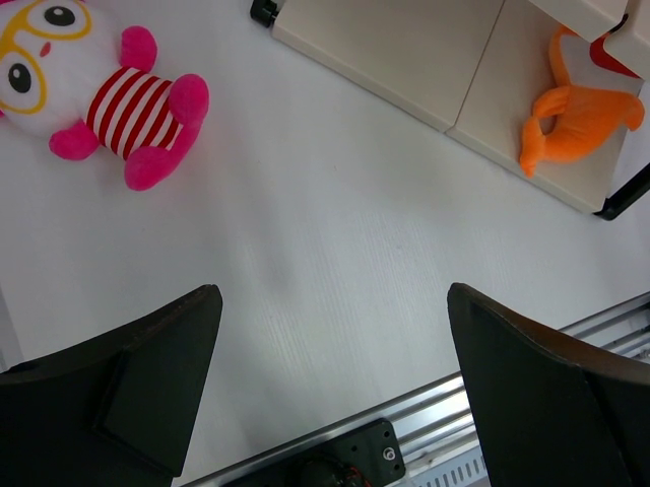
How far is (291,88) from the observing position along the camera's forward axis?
441mm

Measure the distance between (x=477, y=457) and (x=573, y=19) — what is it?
46.5cm

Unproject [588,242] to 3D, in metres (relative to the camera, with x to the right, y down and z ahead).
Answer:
(0.348, -0.002, 0.529)

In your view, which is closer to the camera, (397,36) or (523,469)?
(523,469)

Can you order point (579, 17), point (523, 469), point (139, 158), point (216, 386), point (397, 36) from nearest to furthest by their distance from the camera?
point (523, 469) → point (579, 17) → point (139, 158) → point (216, 386) → point (397, 36)

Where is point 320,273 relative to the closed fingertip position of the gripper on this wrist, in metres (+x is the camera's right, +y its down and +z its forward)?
(-0.012, 0.013, 0.293)

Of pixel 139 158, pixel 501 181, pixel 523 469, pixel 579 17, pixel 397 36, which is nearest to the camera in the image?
pixel 523 469

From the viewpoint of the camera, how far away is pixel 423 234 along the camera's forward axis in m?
0.472

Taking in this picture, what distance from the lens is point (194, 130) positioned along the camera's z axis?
379 millimetres

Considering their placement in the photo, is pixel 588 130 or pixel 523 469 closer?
pixel 523 469

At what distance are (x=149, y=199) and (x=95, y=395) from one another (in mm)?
366

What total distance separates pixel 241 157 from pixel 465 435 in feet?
1.376

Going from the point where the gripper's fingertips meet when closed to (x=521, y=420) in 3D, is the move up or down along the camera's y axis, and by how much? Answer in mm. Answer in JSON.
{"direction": "down", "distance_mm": 22}

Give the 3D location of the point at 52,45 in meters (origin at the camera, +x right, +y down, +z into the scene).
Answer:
(-0.226, -0.162, 0.319)

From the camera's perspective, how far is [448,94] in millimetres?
461

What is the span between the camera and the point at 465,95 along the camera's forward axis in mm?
469

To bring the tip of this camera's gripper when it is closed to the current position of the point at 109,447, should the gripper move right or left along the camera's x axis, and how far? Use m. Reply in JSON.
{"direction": "left", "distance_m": 0.045}

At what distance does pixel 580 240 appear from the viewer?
52.6 centimetres

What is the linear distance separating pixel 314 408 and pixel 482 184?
335mm

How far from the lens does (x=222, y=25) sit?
16.78 inches

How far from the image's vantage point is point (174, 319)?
0.108 meters

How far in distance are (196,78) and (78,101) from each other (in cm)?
10.1

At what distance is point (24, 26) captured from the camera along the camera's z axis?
316 millimetres

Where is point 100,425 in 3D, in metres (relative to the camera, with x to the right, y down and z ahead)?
(-0.044, 0.035, 0.075)

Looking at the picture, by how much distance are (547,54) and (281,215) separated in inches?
15.43

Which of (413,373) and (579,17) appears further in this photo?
(413,373)

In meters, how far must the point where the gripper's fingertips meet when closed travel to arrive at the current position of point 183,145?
0.290
